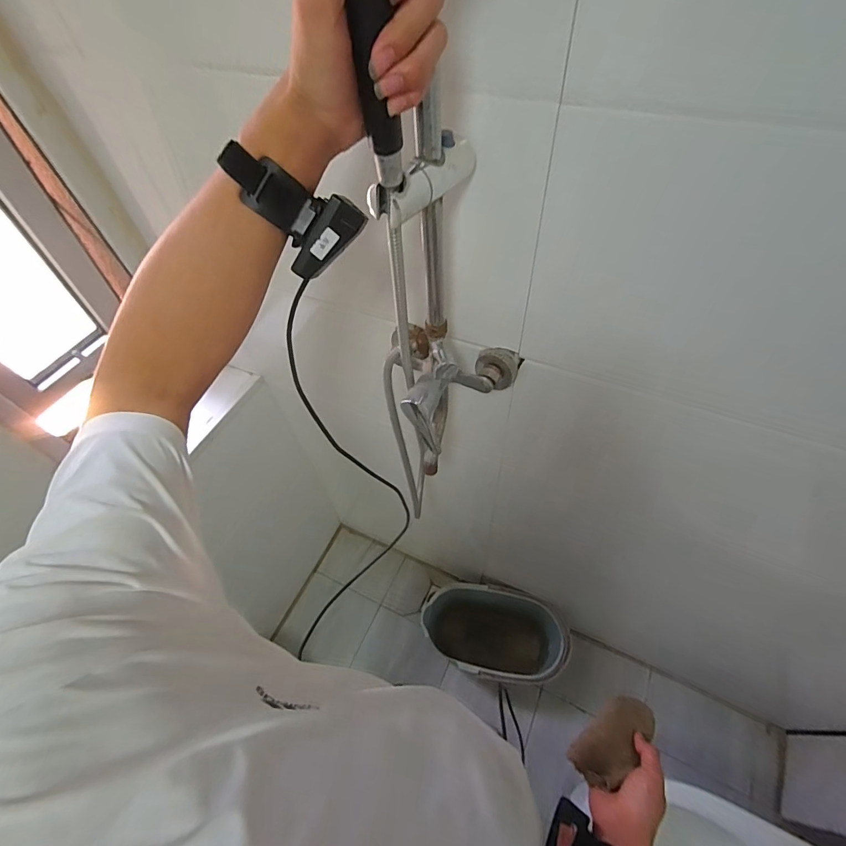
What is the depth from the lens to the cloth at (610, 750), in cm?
58.6
